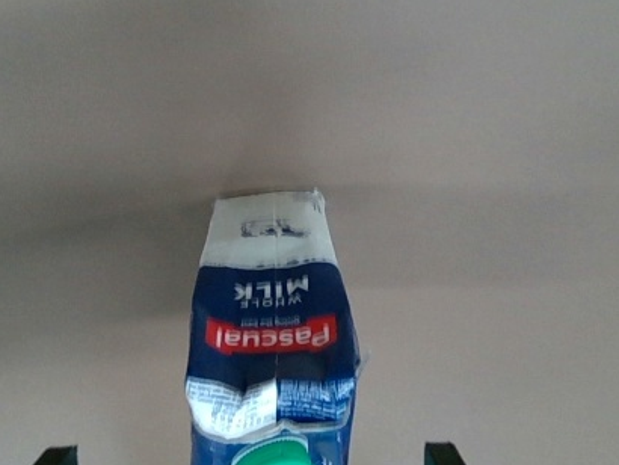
Question: which is deeper pixel <355, 299> or the carton at <274, 346>
Answer: Pixel <355, 299>

Question: What distance separates pixel <136, 245> from the camera?
Answer: 40.6cm

Question: please estimate depth for pixel <431, 397>
Answer: 48.4cm

Question: Would pixel <40, 50> be farther from the viewpoint than pixel <514, 200>?
Answer: No

Question: Is it pixel <124, 47> or pixel <563, 357> that's closer to the camera?
Answer: Pixel <124, 47>

